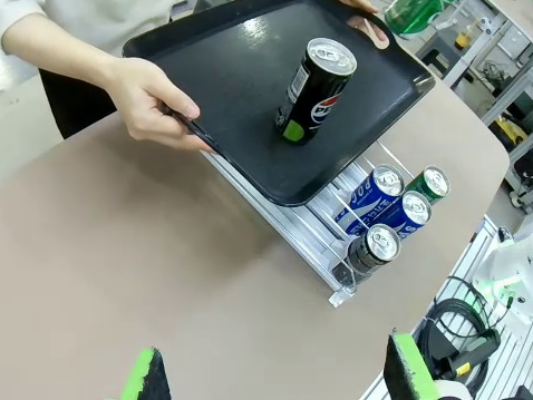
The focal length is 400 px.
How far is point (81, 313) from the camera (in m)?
0.499
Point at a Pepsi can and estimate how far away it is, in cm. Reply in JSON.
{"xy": [408, 213], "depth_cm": 51.9}
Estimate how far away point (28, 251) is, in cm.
51.0
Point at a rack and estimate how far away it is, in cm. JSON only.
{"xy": [309, 228], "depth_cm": 62.8}
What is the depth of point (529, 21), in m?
1.540
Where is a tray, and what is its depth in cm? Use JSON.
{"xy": [232, 56], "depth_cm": 53.9}
